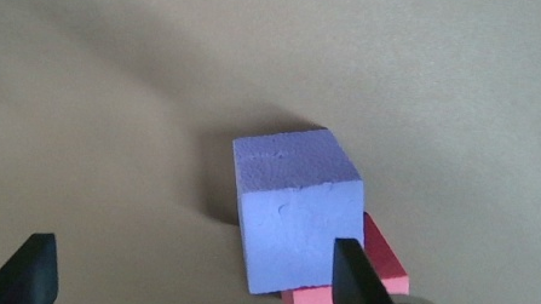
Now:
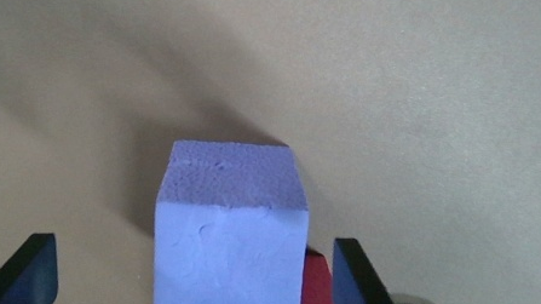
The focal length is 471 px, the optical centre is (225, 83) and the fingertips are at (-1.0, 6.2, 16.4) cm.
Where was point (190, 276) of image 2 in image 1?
[275, 247]
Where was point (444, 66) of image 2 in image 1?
[446, 42]
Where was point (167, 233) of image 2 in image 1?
[253, 216]
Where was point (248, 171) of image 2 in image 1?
[303, 155]
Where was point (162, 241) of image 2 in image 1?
[250, 223]
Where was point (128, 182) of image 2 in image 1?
[197, 180]
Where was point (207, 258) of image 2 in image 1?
[287, 231]
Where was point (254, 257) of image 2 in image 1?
[323, 223]
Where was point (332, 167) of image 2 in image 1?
[365, 139]
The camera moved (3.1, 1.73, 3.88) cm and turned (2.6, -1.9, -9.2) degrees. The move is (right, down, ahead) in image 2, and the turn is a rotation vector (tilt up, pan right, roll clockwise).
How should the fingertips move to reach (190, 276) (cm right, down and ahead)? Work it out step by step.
Match in image 1: (275, 247)
Lens distortion: small
Without the rotation = (275, 247) rotated by (-2.6, 1.9, 9.2) degrees = (263, 279)
Shift in x = 263 - 190 = 73 px
Pixels from centre = 263 - 225 = 38 px
Depth = (focal length * move right - pixels from centre * move ahead) / shift = (471 * 3.1 - 38 * 3.88) / 73 = (1460.1 - 147.44) / 73 = 1312.66 / 73 = 18.0 cm
Right of the camera = (x - centre x) * depth / focal length = (190 - 225) * 18.0 / 471 = -1.3 cm
Down from the camera = (y - centre y) * depth / focal length = (276 - 83) * 18.0 / 471 = 7.4 cm
From the fingertips = (right, down, depth) - fingertips = (-1.3, 7.4, 18.0) - (-1.0, 6.2, 16.4) = (-0.3, 1.2, 1.6) cm
Is that point where the fingertips would close? maybe
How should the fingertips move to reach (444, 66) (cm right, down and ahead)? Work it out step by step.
Match in image 1: (446, 42)
Lens distortion: small
Without the rotation = (446, 42) rotated by (-2.6, 1.9, 9.2) degrees = (467, 101)
Shift in y = 101 - 66 = 35 px
Pixels from centre = 101 - 83 = 18 px
Depth = (focal length * move down - pixels from centre * move ahead) / shift = (471 * 1.73 - 18 * 3.88) / 35 = (814.83 - 69.84) / 35 = 744.99 / 35 = 21.3 cm
Right of the camera = (x - centre x) * depth / focal length = (444 - 225) * 21.3 / 471 = 9.9 cm
Down from the camera = (y - centre y) * depth / focal length = (66 - 83) * 21.3 / 471 = -0.8 cm
From the fingertips = (right, down, depth) - fingertips = (9.9, -0.8, 21.3) - (-1.0, 6.2, 16.4) = (10.9, -7.0, 4.9) cm
Is that point where the fingertips would close? no
